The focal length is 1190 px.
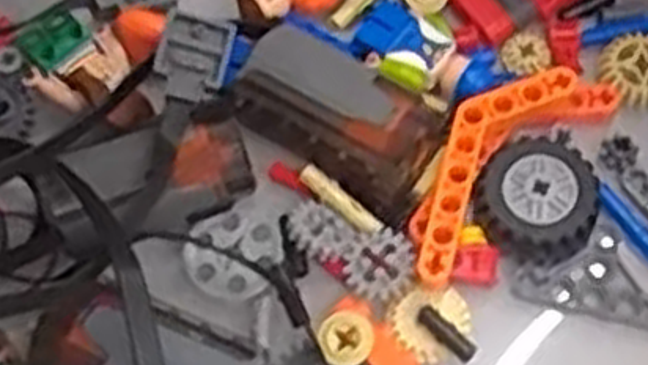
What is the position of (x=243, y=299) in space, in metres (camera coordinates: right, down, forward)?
(-0.019, 0.028, 0.282)

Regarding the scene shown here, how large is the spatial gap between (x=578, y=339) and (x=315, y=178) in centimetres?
7.3

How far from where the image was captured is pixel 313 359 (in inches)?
10.78

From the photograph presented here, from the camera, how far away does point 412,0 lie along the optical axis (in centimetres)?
30.3

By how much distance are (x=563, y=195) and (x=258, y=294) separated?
7.5 centimetres

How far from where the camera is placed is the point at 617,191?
0.933 feet

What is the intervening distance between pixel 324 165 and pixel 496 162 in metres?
0.041

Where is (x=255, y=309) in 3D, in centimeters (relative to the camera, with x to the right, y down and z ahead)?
(-1.6, 3.0, 28.0)

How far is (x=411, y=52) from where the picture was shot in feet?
0.958

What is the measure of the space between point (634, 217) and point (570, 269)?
0.021m

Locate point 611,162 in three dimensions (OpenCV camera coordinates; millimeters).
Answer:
(70, -5, 287)

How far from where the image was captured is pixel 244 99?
287mm

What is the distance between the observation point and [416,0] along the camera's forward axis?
0.303m

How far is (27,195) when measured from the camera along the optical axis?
0.298m

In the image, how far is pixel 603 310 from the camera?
276mm

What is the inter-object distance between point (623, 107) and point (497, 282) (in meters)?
0.057

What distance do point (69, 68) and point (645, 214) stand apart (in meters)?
0.147

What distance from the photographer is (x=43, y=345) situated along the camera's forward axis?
264mm
